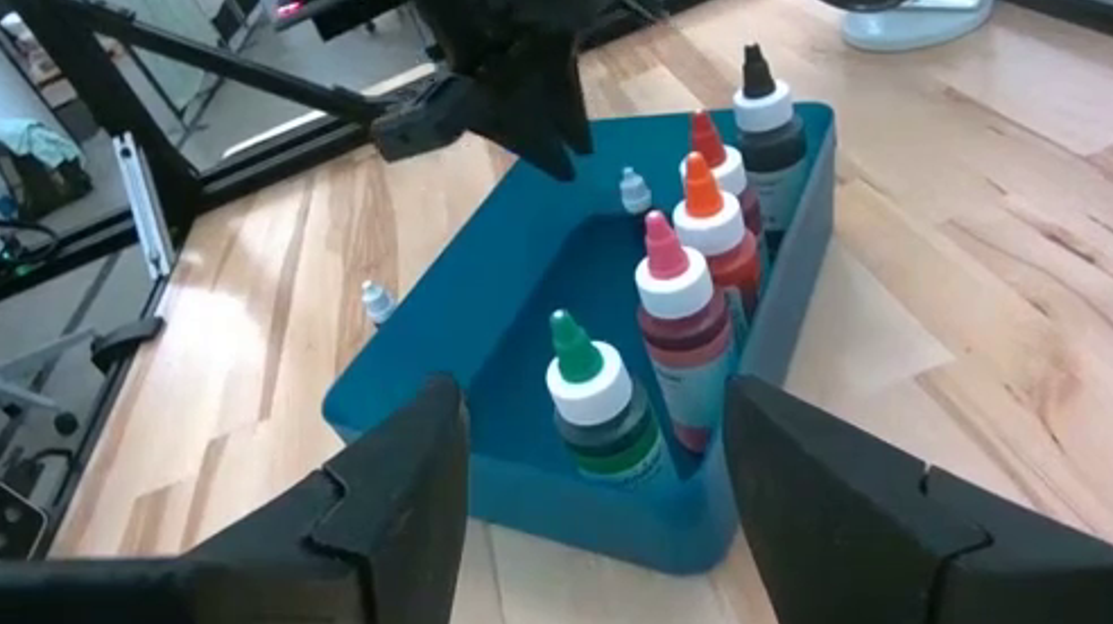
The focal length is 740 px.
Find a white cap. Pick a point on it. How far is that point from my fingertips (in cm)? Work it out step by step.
Where the fingertips would meet: at (599, 401), depth ≈ 10.9 cm
White cap: at (593, 399), depth ≈ 24.7 cm
Ahead = object depth - fingertip depth = 24.7 - 10.9 = 13.8 cm
Right of the fingertips ≈ 1.1 cm
Down from the fingertips ≈ 2.2 cm
Total distance = √(ahead² + right² + down²) = √(13.8² + 1.1² + 2.2²) = 14.0 cm
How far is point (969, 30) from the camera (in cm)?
52.3
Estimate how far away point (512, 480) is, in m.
0.285
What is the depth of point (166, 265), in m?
0.698
